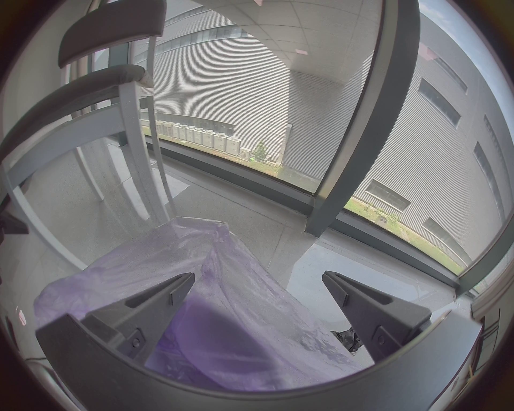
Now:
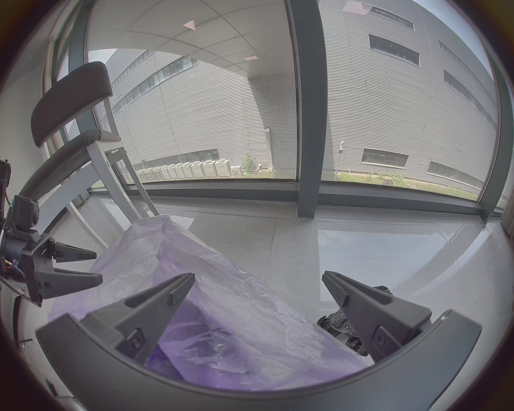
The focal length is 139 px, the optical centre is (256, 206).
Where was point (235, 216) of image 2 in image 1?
[245, 209]
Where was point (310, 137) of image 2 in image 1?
[354, 168]
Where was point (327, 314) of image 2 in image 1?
[308, 331]
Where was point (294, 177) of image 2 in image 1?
[313, 191]
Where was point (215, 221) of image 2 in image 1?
[222, 206]
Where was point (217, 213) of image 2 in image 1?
[226, 198]
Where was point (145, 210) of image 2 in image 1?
[149, 167]
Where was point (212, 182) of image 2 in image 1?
[229, 163]
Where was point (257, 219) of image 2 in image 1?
[266, 219]
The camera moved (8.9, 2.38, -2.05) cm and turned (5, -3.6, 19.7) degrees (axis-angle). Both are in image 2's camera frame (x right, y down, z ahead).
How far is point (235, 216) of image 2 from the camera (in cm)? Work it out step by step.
In image 1: (245, 209)
Lens distortion: small
Corrected for the turn = (245, 209) rotated by (-5, 3.6, -19.7) degrees = (257, 223)
Parallax in x = 257 - 235 = 22 px
Pixels from centre = 257 - 256 = 1 px
Depth = (focal length * move right - pixels from centre * move ahead) / parallax = (139 * 8.9 - 1 * (-2.05)) / 22 = (1237.1 - (-2.05)) / 22 = 1239.15 / 22 = 56.3 cm
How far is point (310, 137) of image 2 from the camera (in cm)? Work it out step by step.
In image 1: (354, 168)
Lens distortion: too large to triangulate
Estimated depth ~ 33.1 cm
